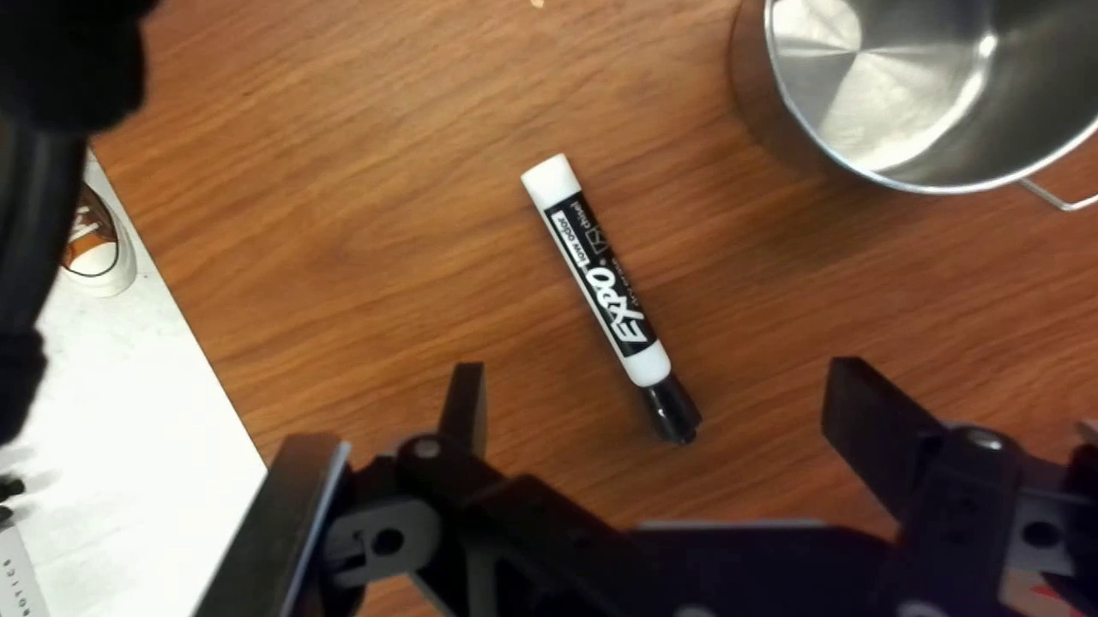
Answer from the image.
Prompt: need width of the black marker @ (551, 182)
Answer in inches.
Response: 0.6 in

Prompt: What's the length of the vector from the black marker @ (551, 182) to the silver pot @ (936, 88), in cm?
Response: 14.0 cm

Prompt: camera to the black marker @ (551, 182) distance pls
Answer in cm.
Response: 22.7 cm

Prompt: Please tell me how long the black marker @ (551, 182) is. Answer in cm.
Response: 12.0 cm

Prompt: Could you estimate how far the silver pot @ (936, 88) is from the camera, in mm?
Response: 223 mm

